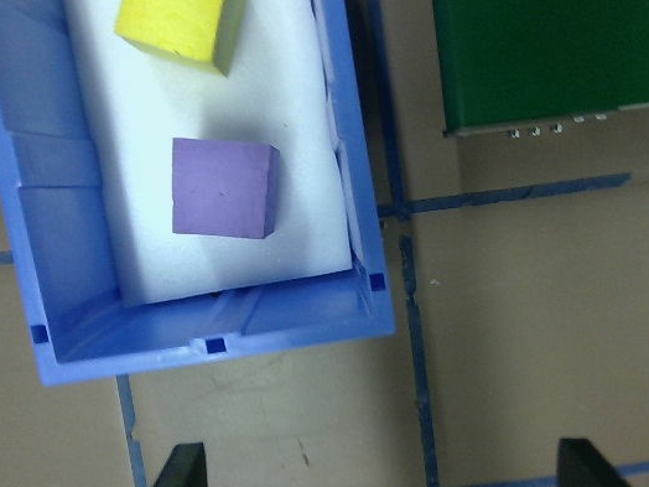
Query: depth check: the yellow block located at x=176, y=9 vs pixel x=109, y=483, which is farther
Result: pixel x=109, y=483
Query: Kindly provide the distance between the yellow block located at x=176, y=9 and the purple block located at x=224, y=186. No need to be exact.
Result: 110 millimetres
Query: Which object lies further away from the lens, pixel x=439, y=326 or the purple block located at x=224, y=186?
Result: pixel x=439, y=326
